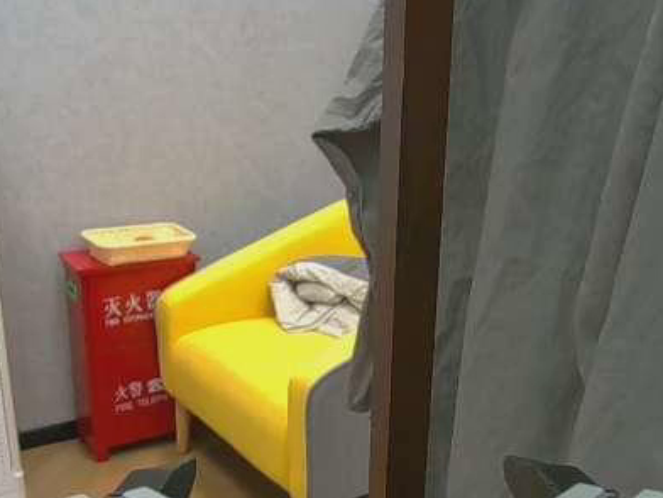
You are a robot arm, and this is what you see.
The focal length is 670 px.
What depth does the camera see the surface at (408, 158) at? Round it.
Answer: Around 46 centimeters.
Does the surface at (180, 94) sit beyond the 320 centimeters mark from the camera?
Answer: No.
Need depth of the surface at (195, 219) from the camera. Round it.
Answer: Around 214 centimeters.
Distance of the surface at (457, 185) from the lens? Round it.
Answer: Around 48 centimeters.
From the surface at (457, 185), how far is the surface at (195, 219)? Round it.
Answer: Around 174 centimeters.
